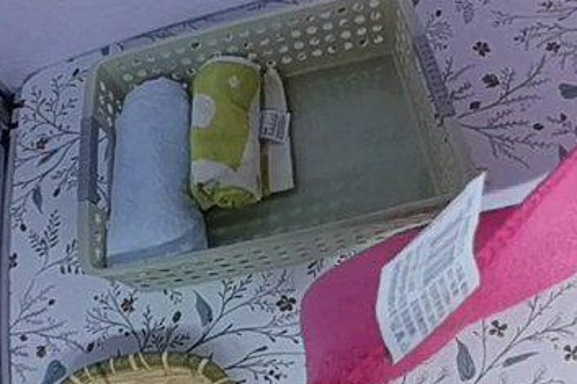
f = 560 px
**Question:** What's the perforated basket at column 376, row 136's width? Measure in centimetres. Return JSON.
**Answer:** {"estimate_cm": 29.7}

**Question:** Is the cloth at column 154, row 216 or is the small white tag at column 275, row 123 the farther one from the camera? Return JSON.
**Answer:** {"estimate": "small white tag"}

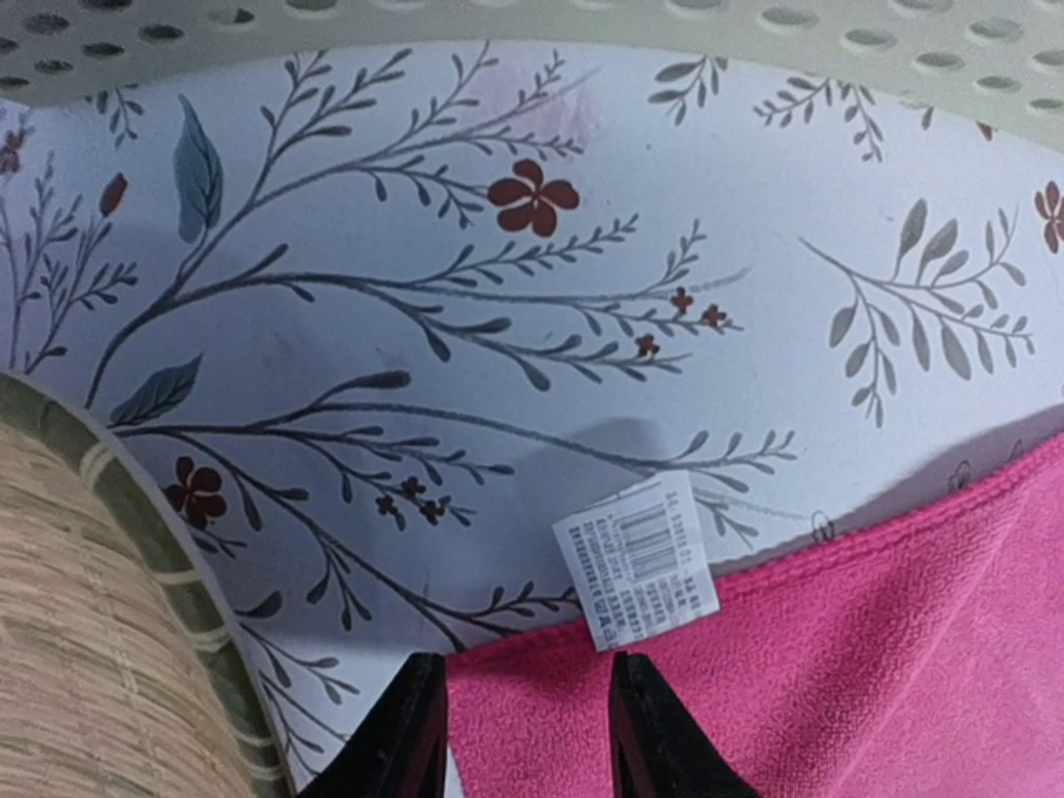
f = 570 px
**Question:** What's the small white tag at column 634, row 549's width? Measure in centimetres. Return JSON.
**Answer:** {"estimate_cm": 2.6}

